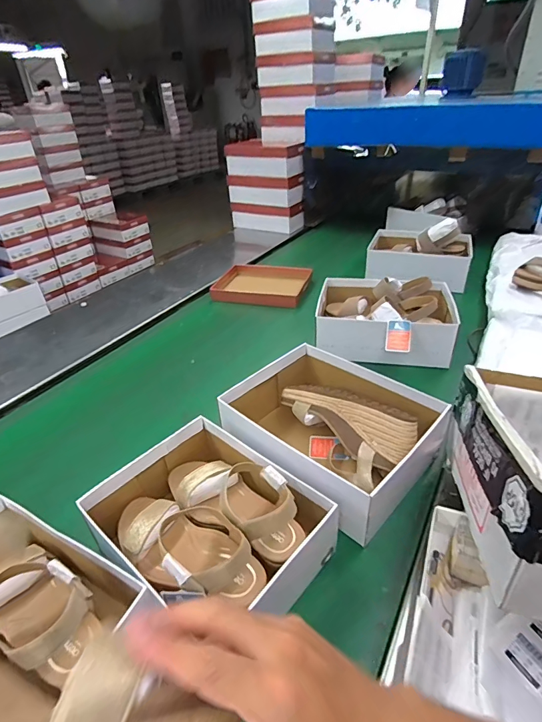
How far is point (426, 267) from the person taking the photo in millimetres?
1217

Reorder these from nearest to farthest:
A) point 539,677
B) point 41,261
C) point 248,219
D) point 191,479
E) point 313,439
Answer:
point 539,677 → point 191,479 → point 313,439 → point 248,219 → point 41,261

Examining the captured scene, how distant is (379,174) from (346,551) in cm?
158.3

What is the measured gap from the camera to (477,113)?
4.747 feet

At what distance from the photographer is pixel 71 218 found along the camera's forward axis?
235.3cm

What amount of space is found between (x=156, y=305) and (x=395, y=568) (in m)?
0.961

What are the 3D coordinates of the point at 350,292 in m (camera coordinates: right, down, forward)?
(0.213, -0.185, 1.092)

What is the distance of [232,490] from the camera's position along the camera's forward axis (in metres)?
0.603

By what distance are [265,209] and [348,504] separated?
151.8 centimetres

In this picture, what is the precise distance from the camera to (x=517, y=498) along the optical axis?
14.30 inches

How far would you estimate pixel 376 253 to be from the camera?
126.1 centimetres

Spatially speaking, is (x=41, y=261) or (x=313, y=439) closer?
(x=313, y=439)

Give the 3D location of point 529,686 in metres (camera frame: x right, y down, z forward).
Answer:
(0.252, 0.318, 0.395)

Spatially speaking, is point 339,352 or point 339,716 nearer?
point 339,716

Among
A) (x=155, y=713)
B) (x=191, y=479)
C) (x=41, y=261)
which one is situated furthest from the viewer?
(x=41, y=261)

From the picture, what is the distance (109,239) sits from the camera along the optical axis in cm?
266.2

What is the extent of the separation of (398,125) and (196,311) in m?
1.137

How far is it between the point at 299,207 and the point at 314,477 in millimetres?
1497

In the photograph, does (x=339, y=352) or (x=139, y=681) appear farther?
(x=339, y=352)

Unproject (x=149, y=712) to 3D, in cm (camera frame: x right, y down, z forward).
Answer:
(-5.4, 15.7, 18.0)

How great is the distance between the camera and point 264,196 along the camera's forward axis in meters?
1.755

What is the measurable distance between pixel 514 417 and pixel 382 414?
0.191 metres

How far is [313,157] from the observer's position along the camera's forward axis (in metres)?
1.661
